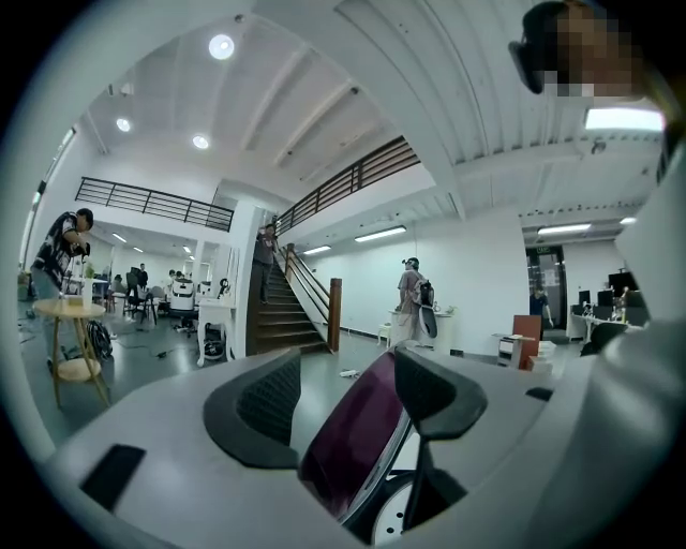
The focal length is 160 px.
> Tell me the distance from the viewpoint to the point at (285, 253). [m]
around 4.48 metres
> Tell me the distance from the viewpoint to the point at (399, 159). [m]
around 2.31 metres
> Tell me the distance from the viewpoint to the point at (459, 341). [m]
around 2.32 metres
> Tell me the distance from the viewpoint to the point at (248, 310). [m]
around 1.71 metres
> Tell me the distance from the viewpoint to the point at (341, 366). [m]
around 2.06 metres
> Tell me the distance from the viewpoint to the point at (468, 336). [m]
around 2.22 metres
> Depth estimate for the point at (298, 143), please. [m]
around 4.72 metres
